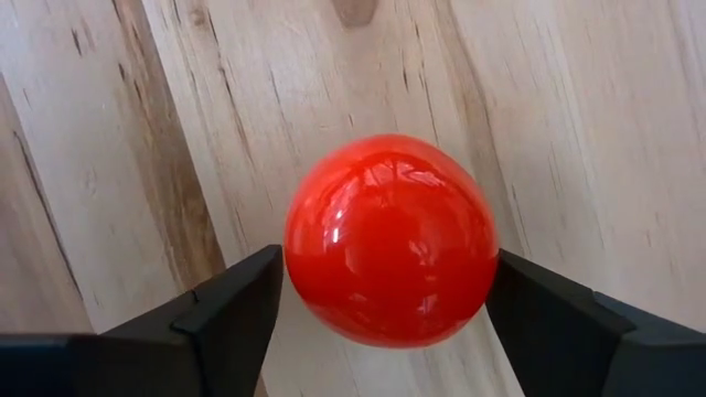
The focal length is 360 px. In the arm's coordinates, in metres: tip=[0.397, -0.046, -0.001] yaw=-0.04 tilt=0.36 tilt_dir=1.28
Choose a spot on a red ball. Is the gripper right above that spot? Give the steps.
Red ball: pixel (388, 239)
Spot straight below the gripper: (388, 264)
Offset right in the picture ≈ -0.005 m
Offset up in the picture ≈ 0.011 m
Picture right, in the arm's axes = (cos(yaw), sin(yaw)) = (cos(-0.04), sin(-0.04)) = (0.999, -0.040)
Picture up, in the arm's axes = (-sin(yaw), cos(yaw)) = (0.040, 0.999)
Move = offset right * picture right + offset up * picture up = -0.005 * (0.999, -0.040) + 0.011 * (0.040, 0.999) = (-0.005, 0.011) m
Goal = tip + move = (0.397, -0.046) + (-0.005, 0.011) = (0.392, -0.035) m
Length of the move = sqrt((-0.005)^2 + 0.011^2) = 0.012 m
Lined up (within 0.02 m)? 0.012 < 0.02, so yes
